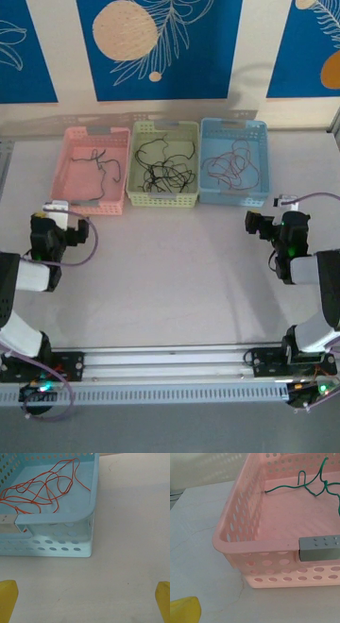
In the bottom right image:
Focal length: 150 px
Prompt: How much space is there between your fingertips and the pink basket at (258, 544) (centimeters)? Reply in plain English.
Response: The pink basket at (258, 544) sits 4.1 centimetres from the gripper's fingertips.

